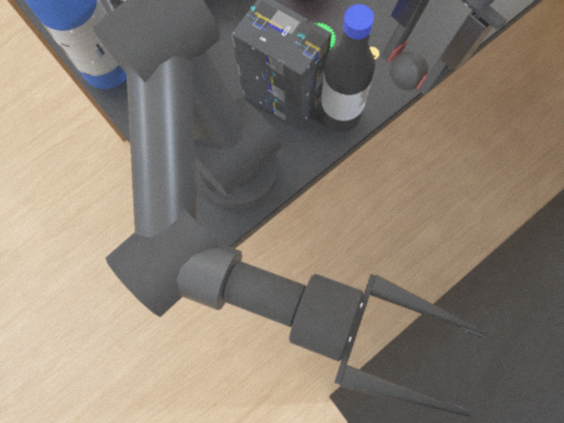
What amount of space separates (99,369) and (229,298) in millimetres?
1226

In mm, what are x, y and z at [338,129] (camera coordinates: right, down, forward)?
(81, -116, 767)

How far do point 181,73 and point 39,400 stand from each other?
4.568 feet

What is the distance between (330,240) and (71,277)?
2.639 ft

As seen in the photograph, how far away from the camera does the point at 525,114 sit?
175.6 cm

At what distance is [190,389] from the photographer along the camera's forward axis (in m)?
1.567

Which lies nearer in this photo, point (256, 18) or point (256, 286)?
point (256, 286)

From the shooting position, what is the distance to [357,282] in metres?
1.633

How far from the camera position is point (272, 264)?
165.3 centimetres

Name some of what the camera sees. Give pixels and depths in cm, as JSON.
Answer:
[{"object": "box", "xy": [281, 60], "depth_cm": 62.7}, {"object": "bottle", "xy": [348, 72], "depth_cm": 62.3}]

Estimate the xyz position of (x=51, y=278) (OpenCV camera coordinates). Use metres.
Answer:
(-0.708, 0.204, 1.659)

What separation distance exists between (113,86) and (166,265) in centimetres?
39.1

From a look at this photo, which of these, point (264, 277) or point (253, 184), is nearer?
point (264, 277)

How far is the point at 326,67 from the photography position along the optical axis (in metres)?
0.644

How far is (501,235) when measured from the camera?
5.441 ft

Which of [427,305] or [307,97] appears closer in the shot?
[427,305]

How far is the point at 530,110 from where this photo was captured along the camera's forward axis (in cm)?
175.9

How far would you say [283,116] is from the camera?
77.0 cm
